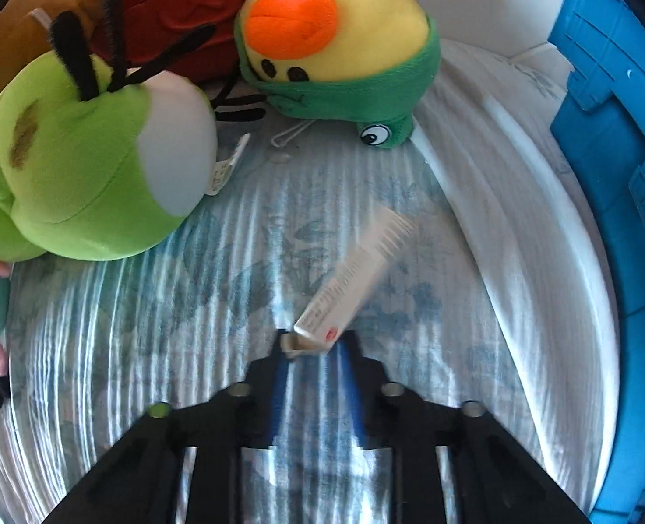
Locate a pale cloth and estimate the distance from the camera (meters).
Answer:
(145, 319), 0.119 meters

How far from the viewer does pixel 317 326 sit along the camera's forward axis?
10.6 centimetres

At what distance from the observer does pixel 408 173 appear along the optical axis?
0.460 feet

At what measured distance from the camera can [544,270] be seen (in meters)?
0.119

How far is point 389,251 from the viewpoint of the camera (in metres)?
0.119

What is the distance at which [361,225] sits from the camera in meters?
0.132

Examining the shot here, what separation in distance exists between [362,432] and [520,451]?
0.048 meters

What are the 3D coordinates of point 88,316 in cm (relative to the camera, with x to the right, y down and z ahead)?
(-13.9, 3.2, 11.5)

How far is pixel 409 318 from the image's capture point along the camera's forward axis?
11.7 cm

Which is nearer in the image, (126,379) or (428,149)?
(126,379)

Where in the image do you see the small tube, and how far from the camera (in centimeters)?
[348,287], 11.1 centimeters

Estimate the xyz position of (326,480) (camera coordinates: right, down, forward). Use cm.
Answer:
(0.2, 10.2, 9.8)

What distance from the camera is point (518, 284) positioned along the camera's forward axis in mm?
116

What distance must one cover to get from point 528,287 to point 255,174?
163mm

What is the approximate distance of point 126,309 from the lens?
0.120m

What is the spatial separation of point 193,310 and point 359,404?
90mm

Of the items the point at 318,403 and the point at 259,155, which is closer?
the point at 318,403

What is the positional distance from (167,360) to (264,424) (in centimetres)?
7.6
